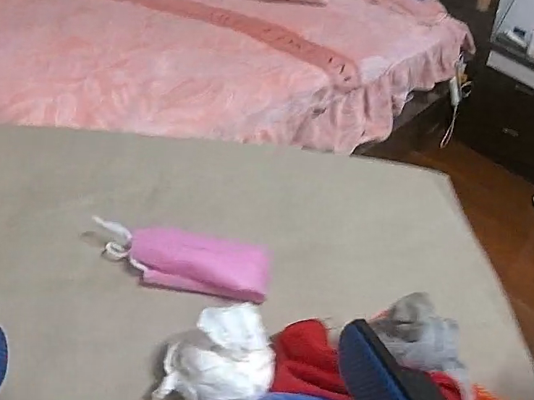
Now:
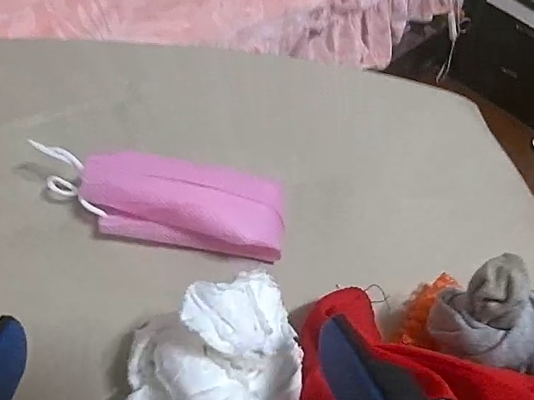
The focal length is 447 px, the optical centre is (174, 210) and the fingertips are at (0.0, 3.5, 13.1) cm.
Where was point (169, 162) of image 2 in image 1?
[190, 234]
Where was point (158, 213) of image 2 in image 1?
[183, 269]
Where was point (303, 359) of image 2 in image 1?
[275, 358]
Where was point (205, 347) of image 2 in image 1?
[212, 346]
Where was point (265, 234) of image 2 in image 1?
[254, 284]
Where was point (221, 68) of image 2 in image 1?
[230, 160]
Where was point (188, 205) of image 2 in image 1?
[203, 264]
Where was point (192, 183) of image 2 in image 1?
[206, 249]
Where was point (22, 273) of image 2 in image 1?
[87, 307]
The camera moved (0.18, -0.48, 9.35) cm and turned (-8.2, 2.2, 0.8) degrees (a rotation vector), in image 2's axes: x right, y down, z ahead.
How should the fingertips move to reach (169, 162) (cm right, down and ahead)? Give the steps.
Same point in image 1: (190, 234)
Lens distortion: small
With the camera's turn undone = (190, 234) rotated by (8.2, -2.2, -0.8) degrees = (173, 170)
Shift in y = 170 - 162 = 8 px, too small to triangulate
Depth ≈ 19.8 cm
Right of the camera = (x - centre x) × depth / focal length = (169 - 174) × 19.8 / 447 = -0.2 cm
Down from the camera = (y - centre y) × depth / focal length = (162 - 210) × 19.8 / 447 = -2.1 cm
From the fingertips = (right, down, depth) - fingertips = (-0.2, -2.1, 19.8) - (0.0, 3.5, 13.1) = (-0.2, -5.6, 6.7) cm
Would closing now pinch that exact spot? no
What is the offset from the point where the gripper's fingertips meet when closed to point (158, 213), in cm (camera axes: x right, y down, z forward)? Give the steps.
Same point in image 1: (183, 269)
Lens distortion: small
With the camera's turn undone = (183, 269) rotated by (8.2, -2.2, -0.8) degrees = (166, 205)
Shift in x = 166 - 158 = 8 px, too small to triangulate
Depth ≈ 18.5 cm
Right of the camera = (x - centre x) × depth / focal length = (158 - 174) × 18.5 / 447 = -0.7 cm
Down from the camera = (y - centre y) × depth / focal length = (213 - 210) × 18.5 / 447 = 0.1 cm
From the fingertips = (right, down, depth) - fingertips = (-0.7, 0.1, 18.5) - (0.0, 3.5, 13.1) = (-0.7, -3.4, 5.4) cm
Would closing now pinch that exact spot? no
